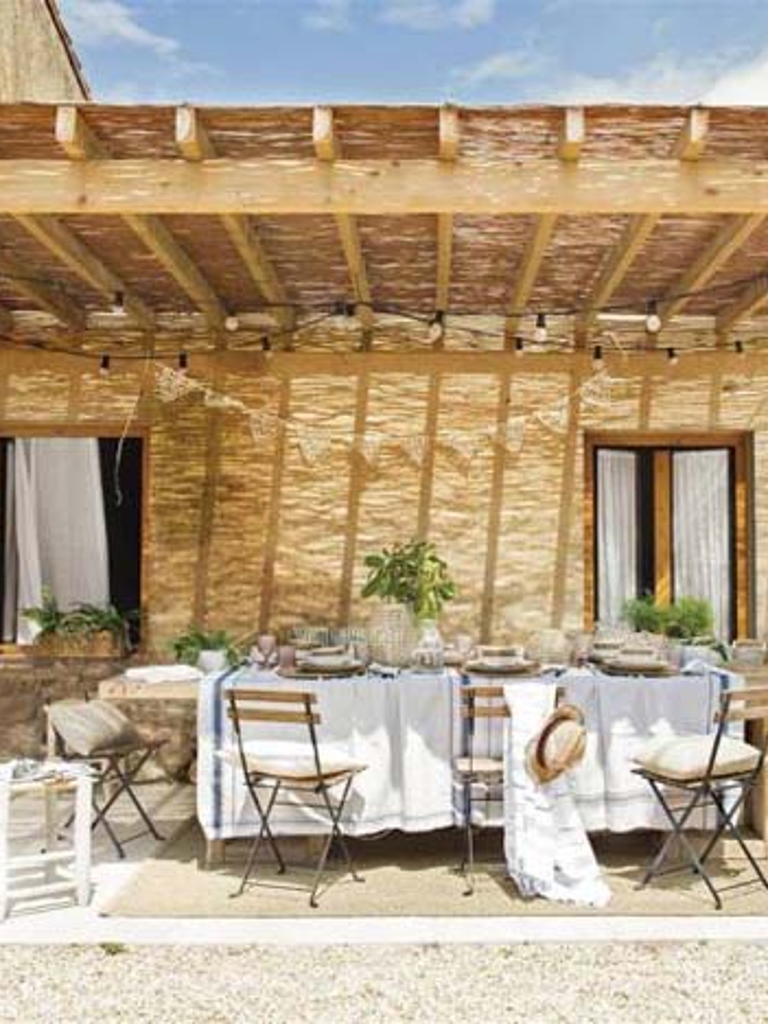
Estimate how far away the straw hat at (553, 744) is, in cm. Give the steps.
Edge pixels: (582, 714), (535, 780)
Real size ≈ 31.3 cm
Apparent size = sqrt((582 - 535)^2 + (780 - 714)^2) = 81 px
Focal length ≈ 1180 px
Distance = focal length * real size / apparent size = 1180 * 31.3 / 81 = 456.0 cm
